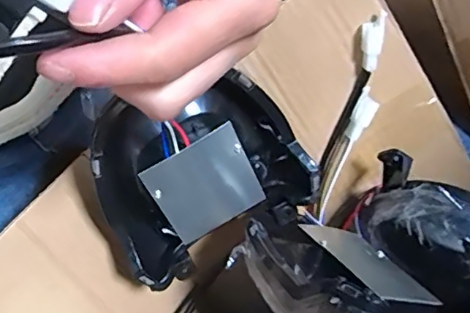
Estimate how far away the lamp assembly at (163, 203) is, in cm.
36.2
